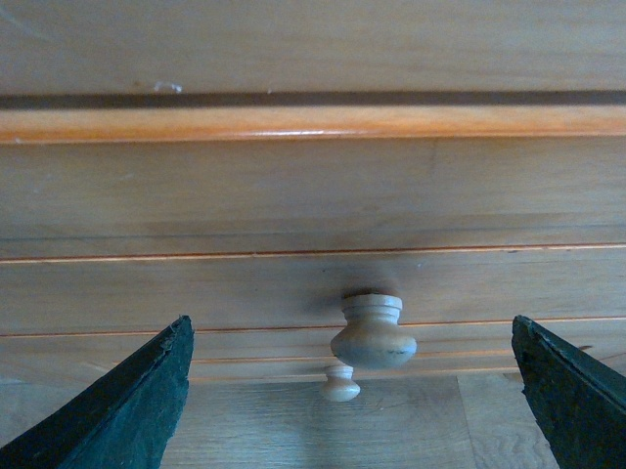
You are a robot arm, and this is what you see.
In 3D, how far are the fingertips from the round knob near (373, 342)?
approx. 1.2 cm

